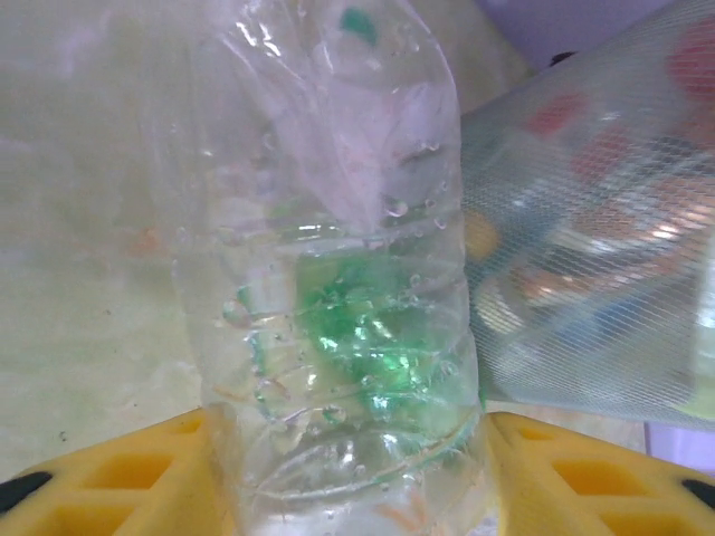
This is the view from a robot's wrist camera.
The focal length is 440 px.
**The spot at pixel (473, 117) — depth (centimetres)?**
Around 27.0 cm

**Tell me if the spot at pixel (482, 306) is farther away than the spot at pixel (677, 450). (yes/no)**
No

**hey which is further back, the spot at pixel (568, 150) or the spot at pixel (610, 21)**
The spot at pixel (610, 21)

**depth of the spot at pixel (650, 268)
In centimetres, please.**
Around 17.4 cm

**What is the depth value of the spot at pixel (167, 237) (centimetres)?**
Around 19.8 cm

**Estimate how far the spot at pixel (167, 237) lies from the spot at pixel (473, 117) in the physical scene. In centimetres, please.**
Around 19.1 cm

